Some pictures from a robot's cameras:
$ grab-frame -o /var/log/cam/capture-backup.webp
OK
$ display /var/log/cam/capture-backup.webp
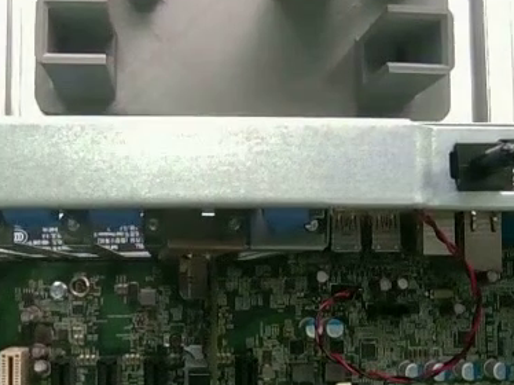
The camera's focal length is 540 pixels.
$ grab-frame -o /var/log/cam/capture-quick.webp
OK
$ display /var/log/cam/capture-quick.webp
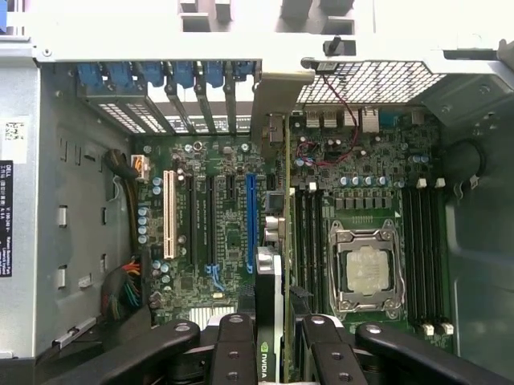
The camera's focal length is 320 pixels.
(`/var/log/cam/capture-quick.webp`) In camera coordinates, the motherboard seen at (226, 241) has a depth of 0.322 m.
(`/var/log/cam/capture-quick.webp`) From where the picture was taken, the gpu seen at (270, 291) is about 0.130 m away.
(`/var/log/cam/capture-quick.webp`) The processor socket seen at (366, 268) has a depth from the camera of 0.321 m.
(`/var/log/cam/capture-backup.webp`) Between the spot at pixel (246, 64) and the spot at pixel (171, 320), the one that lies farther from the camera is the spot at pixel (246, 64).
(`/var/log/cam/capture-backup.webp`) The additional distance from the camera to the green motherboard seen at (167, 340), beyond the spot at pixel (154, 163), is 0.139 m.
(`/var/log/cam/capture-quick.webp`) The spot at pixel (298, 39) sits 0.184 m from the camera.
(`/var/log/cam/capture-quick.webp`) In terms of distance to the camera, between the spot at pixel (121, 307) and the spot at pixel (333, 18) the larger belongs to the spot at pixel (333, 18).
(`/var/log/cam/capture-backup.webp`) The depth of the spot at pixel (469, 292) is 0.262 m.
